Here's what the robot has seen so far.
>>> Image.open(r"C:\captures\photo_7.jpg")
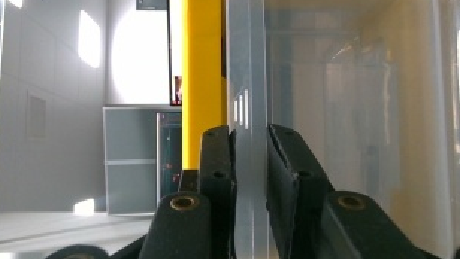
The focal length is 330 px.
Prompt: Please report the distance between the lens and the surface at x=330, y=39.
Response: About 17 centimeters.

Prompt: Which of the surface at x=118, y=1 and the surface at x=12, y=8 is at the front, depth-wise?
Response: The surface at x=12, y=8.

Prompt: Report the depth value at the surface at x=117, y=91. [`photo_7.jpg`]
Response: About 380 centimeters.

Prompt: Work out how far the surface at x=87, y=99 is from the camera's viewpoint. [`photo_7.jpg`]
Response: About 339 centimeters.

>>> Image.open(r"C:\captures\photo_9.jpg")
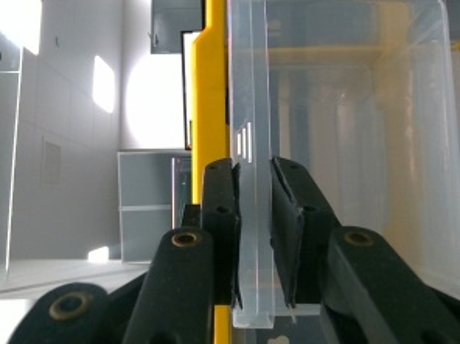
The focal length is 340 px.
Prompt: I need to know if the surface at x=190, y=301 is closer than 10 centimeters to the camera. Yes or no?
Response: Yes.

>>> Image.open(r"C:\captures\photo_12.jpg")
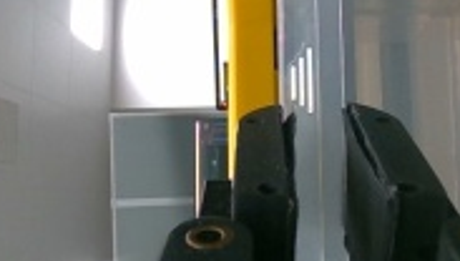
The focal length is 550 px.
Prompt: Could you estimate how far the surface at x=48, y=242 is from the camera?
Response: About 313 centimeters.

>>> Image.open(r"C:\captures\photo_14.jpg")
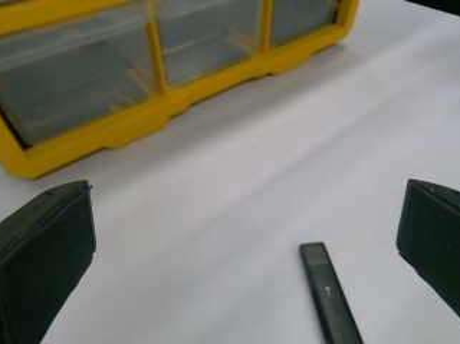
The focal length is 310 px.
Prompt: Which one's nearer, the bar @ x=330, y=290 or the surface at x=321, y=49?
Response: The bar @ x=330, y=290.

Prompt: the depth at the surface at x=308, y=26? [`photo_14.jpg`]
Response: About 35 centimeters.

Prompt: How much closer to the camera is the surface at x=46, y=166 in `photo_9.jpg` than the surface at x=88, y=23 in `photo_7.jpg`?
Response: 88 centimeters.

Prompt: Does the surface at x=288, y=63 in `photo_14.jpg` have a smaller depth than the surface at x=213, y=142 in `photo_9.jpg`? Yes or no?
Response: No.

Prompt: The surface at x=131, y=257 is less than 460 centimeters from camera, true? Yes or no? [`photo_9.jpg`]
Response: Yes.

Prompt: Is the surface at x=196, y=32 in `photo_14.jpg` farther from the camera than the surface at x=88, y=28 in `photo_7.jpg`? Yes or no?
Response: No.

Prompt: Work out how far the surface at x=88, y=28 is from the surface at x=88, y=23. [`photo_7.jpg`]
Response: About 7 centimeters.

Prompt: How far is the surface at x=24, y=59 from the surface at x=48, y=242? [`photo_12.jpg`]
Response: About 104 centimeters.

